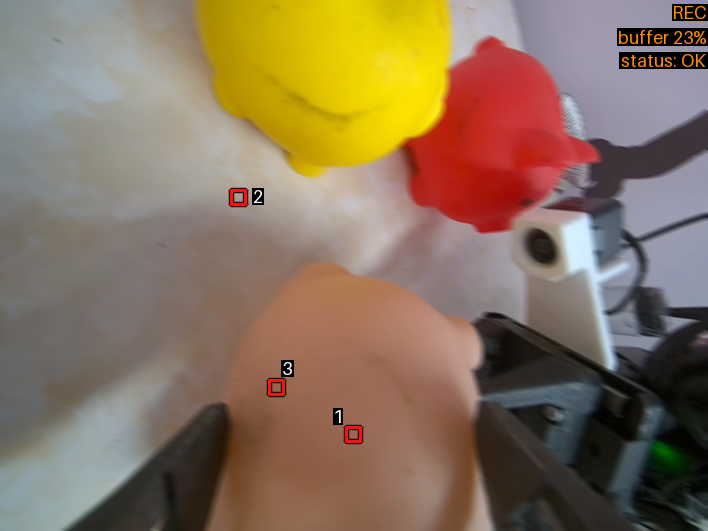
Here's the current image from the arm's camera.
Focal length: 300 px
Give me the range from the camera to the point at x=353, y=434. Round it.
9 cm.
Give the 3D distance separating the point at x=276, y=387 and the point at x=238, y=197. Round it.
10 cm.
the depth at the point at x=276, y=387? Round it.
9 cm.
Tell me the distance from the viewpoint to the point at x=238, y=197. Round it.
16 cm.
